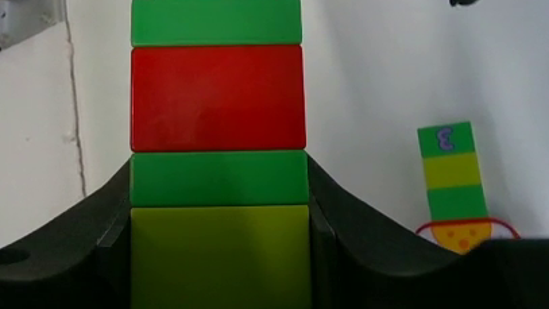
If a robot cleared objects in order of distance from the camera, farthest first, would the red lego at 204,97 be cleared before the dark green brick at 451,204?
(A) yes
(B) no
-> B
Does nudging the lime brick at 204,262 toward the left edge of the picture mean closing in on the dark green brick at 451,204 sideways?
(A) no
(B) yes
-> A
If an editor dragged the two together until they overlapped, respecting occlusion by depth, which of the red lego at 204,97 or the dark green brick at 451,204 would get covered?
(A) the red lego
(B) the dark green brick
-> B
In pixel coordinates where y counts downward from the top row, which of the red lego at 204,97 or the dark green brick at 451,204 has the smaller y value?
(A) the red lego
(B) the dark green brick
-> A
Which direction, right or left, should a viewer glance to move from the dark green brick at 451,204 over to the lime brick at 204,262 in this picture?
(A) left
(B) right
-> A
